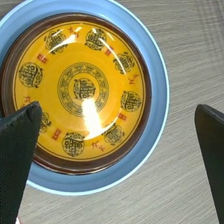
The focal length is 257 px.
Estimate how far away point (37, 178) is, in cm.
22.3
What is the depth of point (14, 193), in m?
0.11
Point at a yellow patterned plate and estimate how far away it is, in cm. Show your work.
Location: (80, 91)
Endpoints: (30, 27), (123, 156)
Size in the image = √((123 - 30)² + (156 - 27)²) = 159 px
Physical size ≈ 15.3 cm
Distance = focal length × physical size / size in the image = 257 × 15.3 / 159 = 24.7 cm
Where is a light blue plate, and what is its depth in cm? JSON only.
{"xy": [159, 94], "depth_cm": 29.6}
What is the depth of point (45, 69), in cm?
24.0
